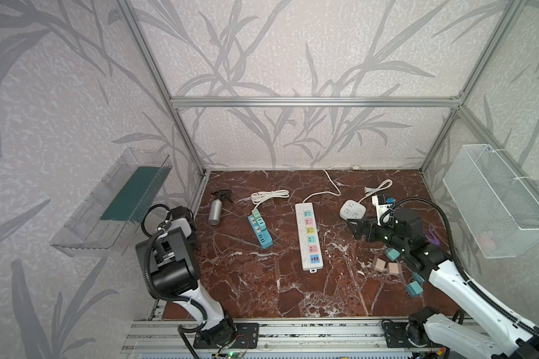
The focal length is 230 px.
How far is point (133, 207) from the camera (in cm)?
62.6
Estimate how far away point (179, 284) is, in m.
0.492
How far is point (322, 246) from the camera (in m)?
0.965
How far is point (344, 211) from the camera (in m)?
1.051
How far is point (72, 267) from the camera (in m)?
0.588
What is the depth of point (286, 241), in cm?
98.1
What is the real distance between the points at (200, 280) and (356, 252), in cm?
62.7
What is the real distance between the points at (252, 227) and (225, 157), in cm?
45.6
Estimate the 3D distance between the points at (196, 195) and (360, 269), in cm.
87.0
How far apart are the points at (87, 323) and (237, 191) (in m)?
0.689
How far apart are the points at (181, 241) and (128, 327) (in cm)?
53.2
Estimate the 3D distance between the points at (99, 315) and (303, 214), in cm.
73.3
